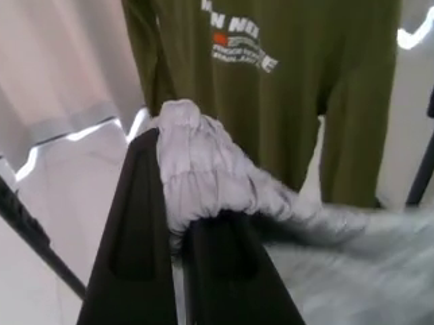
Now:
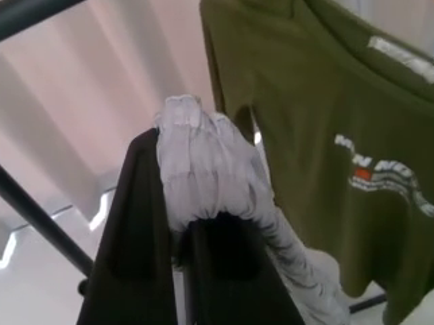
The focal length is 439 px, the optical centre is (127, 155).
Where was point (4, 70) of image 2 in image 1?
out of view
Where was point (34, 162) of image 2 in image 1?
out of view
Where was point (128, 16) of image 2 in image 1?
out of view
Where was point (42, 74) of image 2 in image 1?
out of view
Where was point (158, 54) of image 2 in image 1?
out of view
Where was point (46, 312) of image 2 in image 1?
out of view
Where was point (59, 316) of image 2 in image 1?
out of view
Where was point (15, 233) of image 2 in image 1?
out of view
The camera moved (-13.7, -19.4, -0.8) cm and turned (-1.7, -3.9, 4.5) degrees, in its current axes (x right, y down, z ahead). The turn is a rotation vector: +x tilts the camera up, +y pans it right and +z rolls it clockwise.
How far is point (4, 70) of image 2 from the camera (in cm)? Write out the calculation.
Same point in image 1: out of view, so can't triangulate
Depth by eye ≈ 112.6 cm
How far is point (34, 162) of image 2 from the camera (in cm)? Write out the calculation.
Same point in image 1: out of view, so can't triangulate
Depth by eye ≈ 130.4 cm
